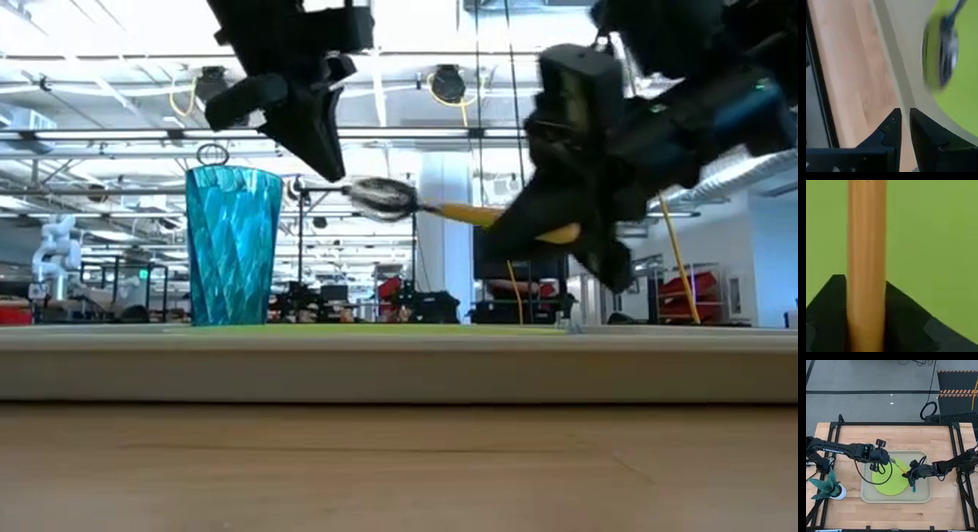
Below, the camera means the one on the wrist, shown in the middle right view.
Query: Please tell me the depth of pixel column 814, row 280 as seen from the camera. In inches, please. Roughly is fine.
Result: I'd say 8 inches.
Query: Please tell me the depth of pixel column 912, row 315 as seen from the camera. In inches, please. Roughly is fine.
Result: I'd say 3 inches.
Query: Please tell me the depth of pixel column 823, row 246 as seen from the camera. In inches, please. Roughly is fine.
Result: I'd say 8 inches.
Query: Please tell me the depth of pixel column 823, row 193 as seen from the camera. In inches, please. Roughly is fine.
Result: I'd say 9 inches.
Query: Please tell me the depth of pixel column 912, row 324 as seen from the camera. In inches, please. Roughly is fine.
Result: I'd say 3 inches.
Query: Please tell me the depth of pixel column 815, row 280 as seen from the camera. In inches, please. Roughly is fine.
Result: I'd say 8 inches.
